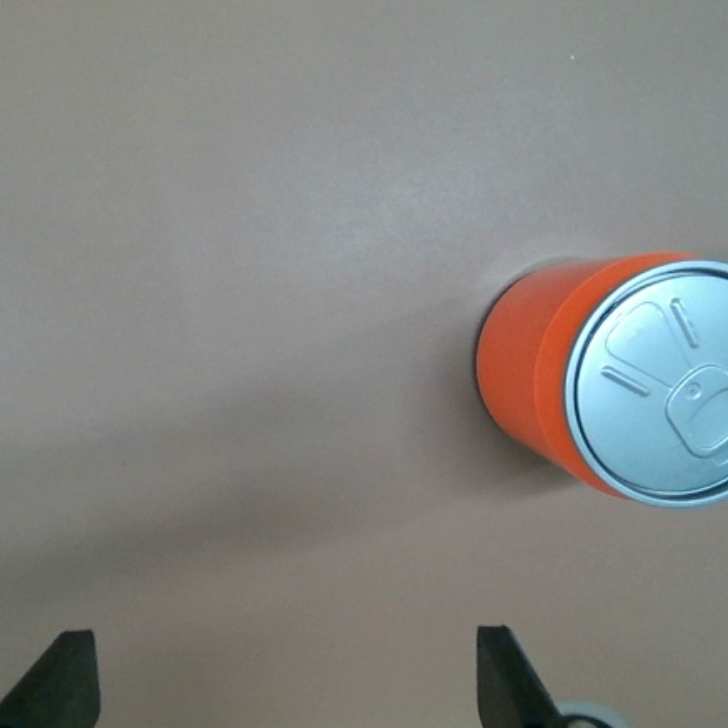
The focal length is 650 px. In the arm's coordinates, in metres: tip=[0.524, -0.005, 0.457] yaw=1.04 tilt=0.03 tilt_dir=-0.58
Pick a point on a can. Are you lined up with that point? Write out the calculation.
Can: at (652, 400)
Where the gripper would land: (315, 392)
Error right in the image ≈ 0.228 m
Error up in the image ≈ 0.018 m
Image right, in the arm's axes = (cos(yaw), sin(yaw)) = (cos(1.04), sin(1.04)) = (0.506, 0.862)
Image up, in the arm's axes = (-sin(yaw), cos(yaw)) = (-0.862, 0.506)
Move = error right × image right + error up × image up = 0.228 × (0.506, 0.862) + 0.018 × (-0.862, 0.506) = (0.100, 0.206) m
Target = tip + move = (0.524, -0.005) + (0.100, 0.206) = (0.624, 0.201) m
Length of the move = √(0.100² + 0.206²) = 0.229 m
Lined up (within 0.02 m)? 0.229 ≥ 0.02, so no
